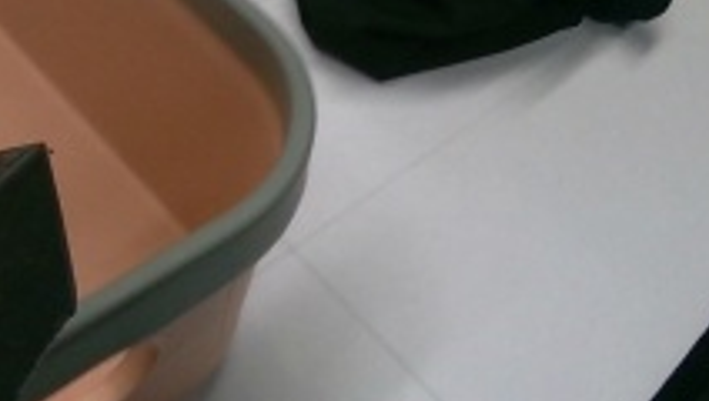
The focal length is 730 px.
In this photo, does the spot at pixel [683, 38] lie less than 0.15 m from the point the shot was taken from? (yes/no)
No.
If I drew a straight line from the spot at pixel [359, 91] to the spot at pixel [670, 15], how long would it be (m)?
Around 0.171 m.
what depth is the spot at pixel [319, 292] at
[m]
Around 0.216 m.
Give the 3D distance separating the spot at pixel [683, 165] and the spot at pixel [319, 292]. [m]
Around 0.160 m.
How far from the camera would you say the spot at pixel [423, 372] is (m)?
Around 0.207 m.
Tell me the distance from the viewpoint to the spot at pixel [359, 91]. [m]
Around 0.269 m.
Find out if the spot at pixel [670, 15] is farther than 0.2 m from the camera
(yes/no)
Yes.
